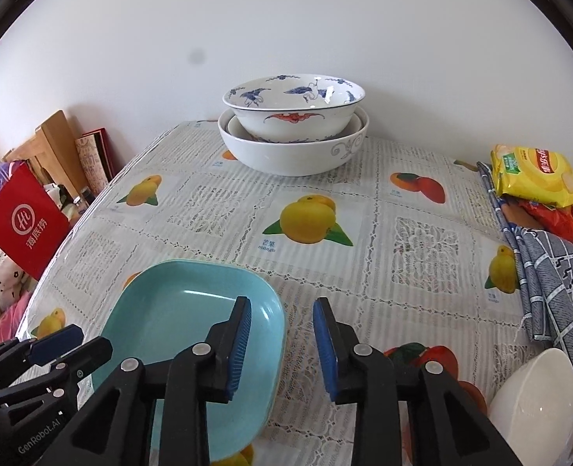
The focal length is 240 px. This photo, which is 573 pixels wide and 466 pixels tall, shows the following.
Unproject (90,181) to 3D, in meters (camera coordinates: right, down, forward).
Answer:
(-0.662, -0.183, 0.599)

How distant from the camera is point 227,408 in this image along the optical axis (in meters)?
0.127

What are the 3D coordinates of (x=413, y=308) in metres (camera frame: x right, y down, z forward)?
(0.110, 0.064, 0.180)

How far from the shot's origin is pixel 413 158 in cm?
33.0

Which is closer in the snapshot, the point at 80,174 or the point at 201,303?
the point at 201,303

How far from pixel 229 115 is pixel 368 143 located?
0.221 m

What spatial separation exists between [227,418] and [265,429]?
1.19 inches

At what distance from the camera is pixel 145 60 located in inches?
14.02

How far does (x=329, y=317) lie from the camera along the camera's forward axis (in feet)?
0.311

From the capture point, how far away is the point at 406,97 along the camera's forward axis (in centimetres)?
31.2

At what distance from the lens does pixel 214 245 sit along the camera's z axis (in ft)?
0.765

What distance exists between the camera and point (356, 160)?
32.4 centimetres

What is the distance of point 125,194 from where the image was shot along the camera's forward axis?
303 mm

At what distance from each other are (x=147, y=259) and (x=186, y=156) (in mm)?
200

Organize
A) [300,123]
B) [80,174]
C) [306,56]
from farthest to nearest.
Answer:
[80,174]
[306,56]
[300,123]

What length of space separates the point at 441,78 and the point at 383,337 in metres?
0.385

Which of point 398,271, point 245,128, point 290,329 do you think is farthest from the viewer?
point 245,128

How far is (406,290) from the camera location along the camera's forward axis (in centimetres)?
19.2

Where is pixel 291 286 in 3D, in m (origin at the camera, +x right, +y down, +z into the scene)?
(0.005, 0.045, 0.202)

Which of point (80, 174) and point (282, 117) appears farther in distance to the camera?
point (80, 174)

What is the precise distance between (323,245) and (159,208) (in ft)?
0.680

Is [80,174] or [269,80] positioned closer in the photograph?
[269,80]

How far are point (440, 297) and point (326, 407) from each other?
14.0 centimetres
